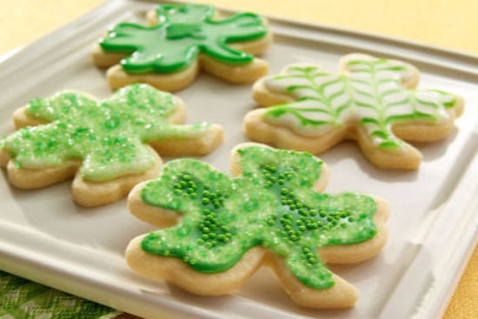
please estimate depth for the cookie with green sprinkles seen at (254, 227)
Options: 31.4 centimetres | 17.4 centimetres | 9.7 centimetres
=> 31.4 centimetres
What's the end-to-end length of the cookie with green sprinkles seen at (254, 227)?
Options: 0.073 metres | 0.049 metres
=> 0.073 metres
